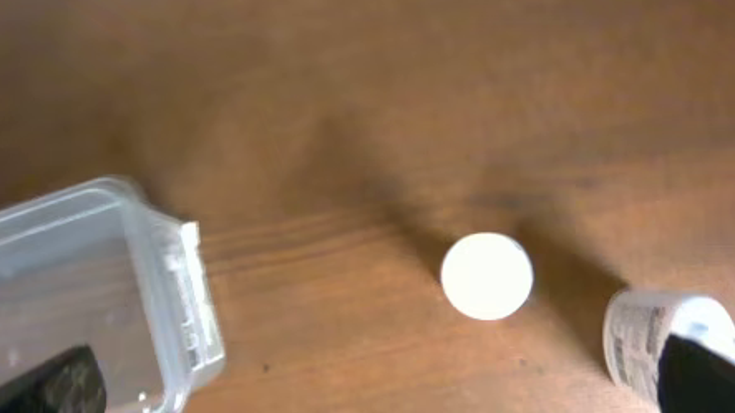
- width of the white cap near 486,269: 1.4 in
- range to the white cap near 486,269: 8.6 in
